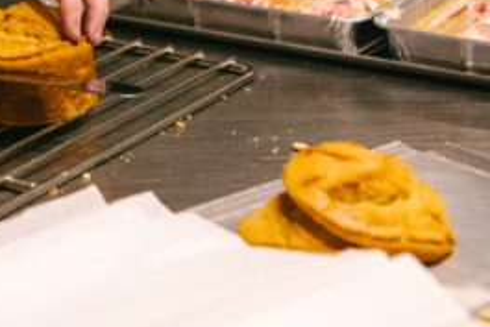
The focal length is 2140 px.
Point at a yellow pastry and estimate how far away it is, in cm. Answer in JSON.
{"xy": [368, 200], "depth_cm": 162.8}
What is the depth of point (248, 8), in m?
2.130
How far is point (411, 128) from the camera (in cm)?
187.5
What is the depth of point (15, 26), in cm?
196.3
